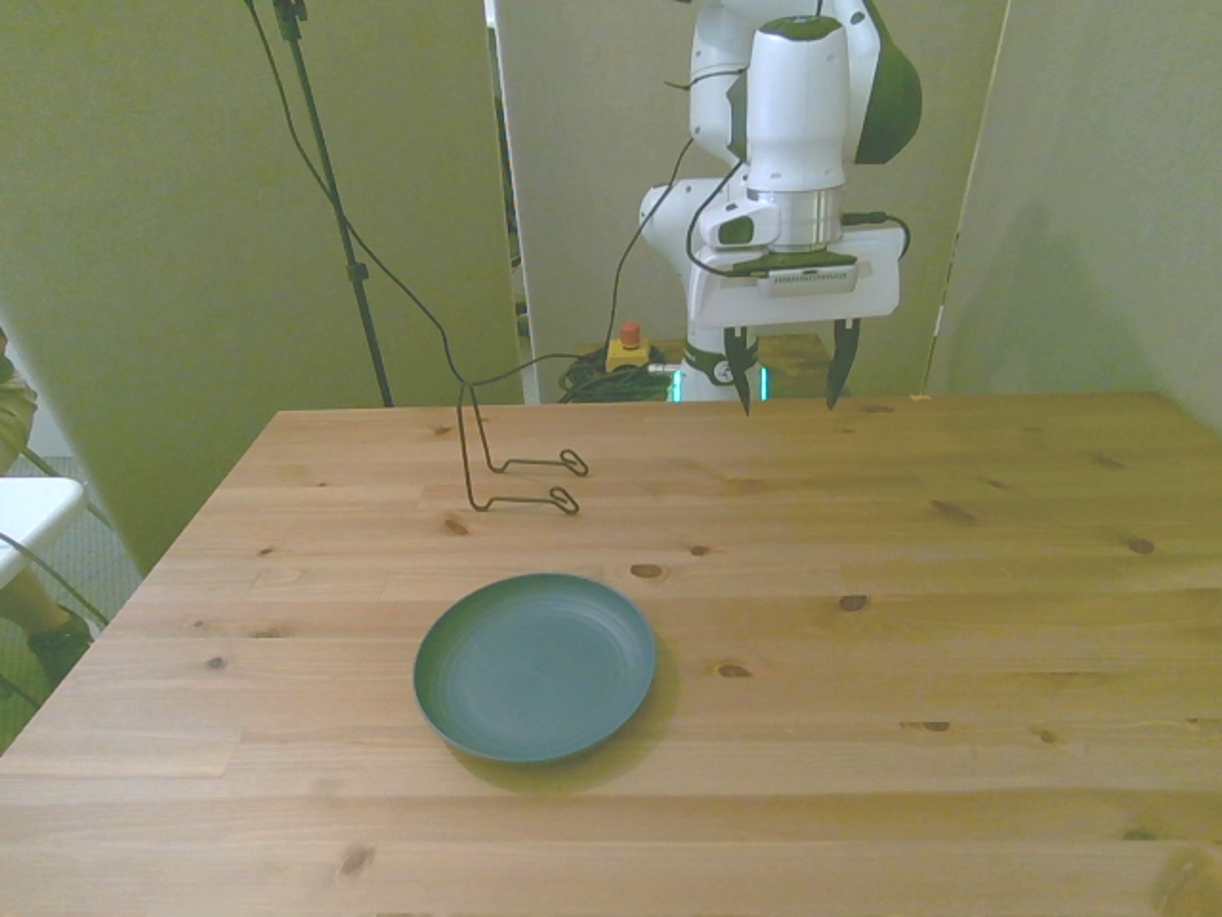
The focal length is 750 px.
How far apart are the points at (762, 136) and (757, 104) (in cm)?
2.6
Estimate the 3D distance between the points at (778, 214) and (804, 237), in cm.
3.1
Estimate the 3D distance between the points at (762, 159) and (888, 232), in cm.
14.2
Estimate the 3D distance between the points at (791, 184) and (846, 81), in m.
0.09
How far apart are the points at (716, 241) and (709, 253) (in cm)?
1.9
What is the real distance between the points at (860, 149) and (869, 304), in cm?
14.6
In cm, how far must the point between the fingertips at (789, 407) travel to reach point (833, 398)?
4.5
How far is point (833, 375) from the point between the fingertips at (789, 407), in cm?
5.6
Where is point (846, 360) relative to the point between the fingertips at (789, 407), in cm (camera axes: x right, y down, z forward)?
4.8, -4.5, -3.7
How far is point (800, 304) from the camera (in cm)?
70.9
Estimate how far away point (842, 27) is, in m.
0.60
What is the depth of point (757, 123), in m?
0.63
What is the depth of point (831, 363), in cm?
75.2
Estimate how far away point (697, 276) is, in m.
0.69
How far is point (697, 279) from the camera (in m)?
0.69
